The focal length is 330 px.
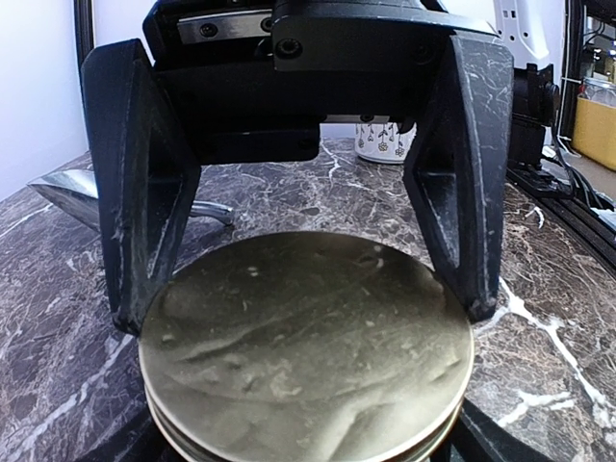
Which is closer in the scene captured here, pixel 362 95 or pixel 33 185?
pixel 362 95

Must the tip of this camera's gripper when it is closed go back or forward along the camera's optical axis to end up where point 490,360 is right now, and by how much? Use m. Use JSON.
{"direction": "forward", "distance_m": 0.040}

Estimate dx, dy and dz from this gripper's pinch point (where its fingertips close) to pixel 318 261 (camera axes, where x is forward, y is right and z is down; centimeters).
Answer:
(0.2, 0.3, -4.6)

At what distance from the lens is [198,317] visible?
7.5 centimetres

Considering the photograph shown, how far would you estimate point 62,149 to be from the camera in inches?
20.46

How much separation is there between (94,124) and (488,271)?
0.344 ft

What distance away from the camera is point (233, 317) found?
7.5 centimetres

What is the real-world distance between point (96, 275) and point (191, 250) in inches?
2.83

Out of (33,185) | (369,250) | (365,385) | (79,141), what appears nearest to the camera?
(365,385)

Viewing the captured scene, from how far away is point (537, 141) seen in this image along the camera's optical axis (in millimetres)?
338

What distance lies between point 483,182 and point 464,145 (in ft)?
0.034

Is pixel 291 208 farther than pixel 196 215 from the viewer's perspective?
Yes

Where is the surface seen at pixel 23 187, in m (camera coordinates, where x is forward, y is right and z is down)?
(0.400, -0.445, -0.073)

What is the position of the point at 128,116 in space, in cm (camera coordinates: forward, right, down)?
(7.1, -4.3, -2.9)

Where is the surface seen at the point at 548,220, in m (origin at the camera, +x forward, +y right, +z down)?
(0.257, 0.240, -0.011)

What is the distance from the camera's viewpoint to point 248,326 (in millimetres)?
73

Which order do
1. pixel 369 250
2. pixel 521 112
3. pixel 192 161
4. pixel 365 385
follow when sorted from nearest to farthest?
pixel 365 385 → pixel 369 250 → pixel 192 161 → pixel 521 112

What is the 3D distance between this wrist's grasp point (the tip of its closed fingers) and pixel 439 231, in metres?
0.068

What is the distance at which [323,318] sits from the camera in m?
0.075

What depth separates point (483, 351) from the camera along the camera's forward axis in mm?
138

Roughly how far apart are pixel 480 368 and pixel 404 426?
107 millimetres

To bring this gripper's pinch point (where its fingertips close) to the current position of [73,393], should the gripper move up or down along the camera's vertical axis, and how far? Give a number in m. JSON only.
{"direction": "down", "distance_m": 0.021}

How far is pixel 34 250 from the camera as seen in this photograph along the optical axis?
229 millimetres

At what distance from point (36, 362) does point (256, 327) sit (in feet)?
0.492

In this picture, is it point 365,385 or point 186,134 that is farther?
point 186,134

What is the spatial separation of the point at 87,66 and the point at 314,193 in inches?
10.02

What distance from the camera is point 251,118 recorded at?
11.7 centimetres
